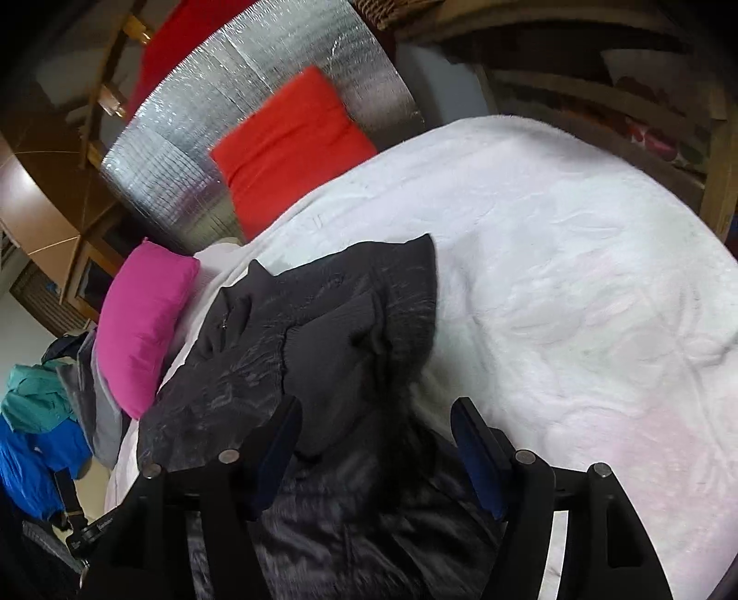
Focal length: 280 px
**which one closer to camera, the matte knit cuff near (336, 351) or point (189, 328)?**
The matte knit cuff near (336, 351) is closer.

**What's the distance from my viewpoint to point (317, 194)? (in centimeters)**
About 48.7 cm from the camera.

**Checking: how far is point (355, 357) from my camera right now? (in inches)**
Approximately 6.5 in.

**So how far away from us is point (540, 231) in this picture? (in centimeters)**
About 20.6 cm.

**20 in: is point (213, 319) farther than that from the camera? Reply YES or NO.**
NO.

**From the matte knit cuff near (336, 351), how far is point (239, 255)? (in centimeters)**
Straight line: 45.9 cm.

